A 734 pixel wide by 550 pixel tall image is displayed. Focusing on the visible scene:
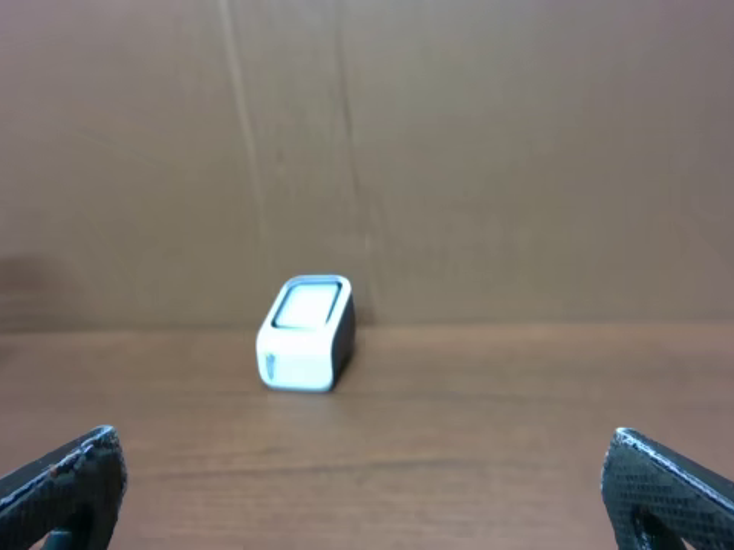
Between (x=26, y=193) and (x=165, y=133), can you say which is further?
(x=26, y=193)

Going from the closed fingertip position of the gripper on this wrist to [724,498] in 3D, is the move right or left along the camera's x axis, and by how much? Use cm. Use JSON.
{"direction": "right", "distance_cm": 4.9}

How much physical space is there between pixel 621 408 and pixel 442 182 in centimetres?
31.1

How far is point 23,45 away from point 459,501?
0.795m

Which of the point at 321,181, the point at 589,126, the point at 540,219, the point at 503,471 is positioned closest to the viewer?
the point at 503,471

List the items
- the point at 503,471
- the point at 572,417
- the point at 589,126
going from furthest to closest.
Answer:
1. the point at 589,126
2. the point at 572,417
3. the point at 503,471

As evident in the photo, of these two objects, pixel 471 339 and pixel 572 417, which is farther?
pixel 471 339

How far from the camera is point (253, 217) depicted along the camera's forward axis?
677mm

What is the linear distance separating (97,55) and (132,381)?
0.435 metres

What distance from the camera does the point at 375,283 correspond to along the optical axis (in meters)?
0.664

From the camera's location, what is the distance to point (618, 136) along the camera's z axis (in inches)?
21.21

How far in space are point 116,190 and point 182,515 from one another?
50.3 cm

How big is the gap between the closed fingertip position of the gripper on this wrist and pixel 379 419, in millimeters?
395

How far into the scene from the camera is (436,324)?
655mm

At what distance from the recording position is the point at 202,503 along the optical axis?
40.1 cm

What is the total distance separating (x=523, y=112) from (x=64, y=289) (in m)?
0.742

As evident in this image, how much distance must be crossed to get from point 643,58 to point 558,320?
303 millimetres

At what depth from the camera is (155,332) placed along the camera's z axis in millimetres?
765

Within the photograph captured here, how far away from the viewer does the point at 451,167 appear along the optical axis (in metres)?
0.592

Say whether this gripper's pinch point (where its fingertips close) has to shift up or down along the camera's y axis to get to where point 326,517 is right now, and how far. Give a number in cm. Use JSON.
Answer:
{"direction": "down", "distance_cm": 14.8}

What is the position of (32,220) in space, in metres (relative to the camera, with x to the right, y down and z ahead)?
(-0.530, -0.086, 0.773)

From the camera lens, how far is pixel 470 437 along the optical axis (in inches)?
17.13

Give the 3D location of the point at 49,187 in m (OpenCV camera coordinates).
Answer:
(-0.484, -0.134, 0.744)

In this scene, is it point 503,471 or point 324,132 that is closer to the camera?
point 503,471

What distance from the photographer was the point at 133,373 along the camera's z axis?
2.094 ft

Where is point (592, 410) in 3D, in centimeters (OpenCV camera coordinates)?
(20.3, 12.2, 44.7)

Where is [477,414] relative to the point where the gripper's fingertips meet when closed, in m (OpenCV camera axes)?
(0.105, 0.096, 0.369)
